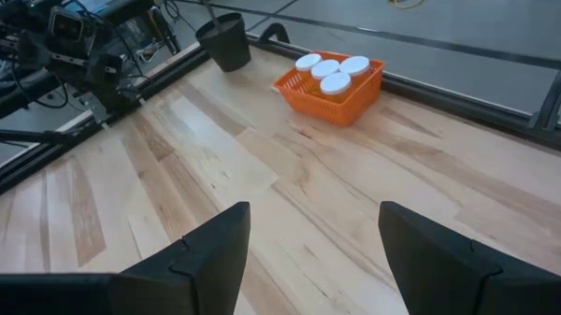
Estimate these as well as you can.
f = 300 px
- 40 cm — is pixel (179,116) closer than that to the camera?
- No.
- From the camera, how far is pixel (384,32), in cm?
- I'd say 230.5 cm.
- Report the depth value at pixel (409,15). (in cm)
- 235.8 cm.
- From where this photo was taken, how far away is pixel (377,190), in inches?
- It's about 14.6 in away.
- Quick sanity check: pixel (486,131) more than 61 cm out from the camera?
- No.
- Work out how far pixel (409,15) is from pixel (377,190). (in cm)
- It comes to 246.3 cm.
